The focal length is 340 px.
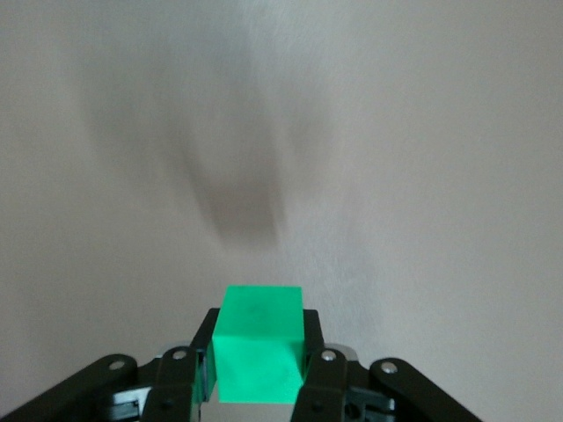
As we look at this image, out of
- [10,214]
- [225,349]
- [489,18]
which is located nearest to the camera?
[225,349]

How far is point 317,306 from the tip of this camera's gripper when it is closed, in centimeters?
8.0

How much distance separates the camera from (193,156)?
21.2cm

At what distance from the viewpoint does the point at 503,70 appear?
20.2cm

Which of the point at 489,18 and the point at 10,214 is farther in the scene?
the point at 10,214

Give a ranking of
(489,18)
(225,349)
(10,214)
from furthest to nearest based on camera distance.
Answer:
(10,214)
(489,18)
(225,349)

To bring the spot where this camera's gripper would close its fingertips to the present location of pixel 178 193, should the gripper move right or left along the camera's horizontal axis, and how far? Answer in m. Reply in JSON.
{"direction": "left", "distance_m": 0.058}

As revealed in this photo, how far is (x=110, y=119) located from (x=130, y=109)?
14 millimetres

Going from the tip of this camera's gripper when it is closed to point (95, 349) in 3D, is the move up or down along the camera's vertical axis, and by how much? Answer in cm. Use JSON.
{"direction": "down", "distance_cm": 3.6}

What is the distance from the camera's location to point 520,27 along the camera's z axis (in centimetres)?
19.7

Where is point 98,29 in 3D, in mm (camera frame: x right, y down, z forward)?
(-108, -108, 197)

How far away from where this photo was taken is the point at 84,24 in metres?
0.197

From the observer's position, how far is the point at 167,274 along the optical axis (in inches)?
9.16

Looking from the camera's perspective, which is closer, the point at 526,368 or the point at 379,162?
the point at 379,162

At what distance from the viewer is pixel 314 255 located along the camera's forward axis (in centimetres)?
22.9

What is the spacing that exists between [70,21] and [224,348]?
0.204m

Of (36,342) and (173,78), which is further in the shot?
(36,342)

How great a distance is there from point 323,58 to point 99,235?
0.182 m

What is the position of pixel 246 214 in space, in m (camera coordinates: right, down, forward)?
(-0.024, 0.000, 0.223)

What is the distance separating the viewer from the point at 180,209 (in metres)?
0.222

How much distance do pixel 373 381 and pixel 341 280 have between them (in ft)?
0.409

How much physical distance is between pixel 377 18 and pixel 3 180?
253 mm

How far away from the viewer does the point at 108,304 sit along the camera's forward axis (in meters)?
0.238

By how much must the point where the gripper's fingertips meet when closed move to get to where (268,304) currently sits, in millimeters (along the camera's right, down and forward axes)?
(4, -24, -20)

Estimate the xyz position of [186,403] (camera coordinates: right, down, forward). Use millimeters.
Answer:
(-25, 48, 87)

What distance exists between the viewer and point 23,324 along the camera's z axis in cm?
24.1

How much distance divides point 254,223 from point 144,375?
0.124 metres
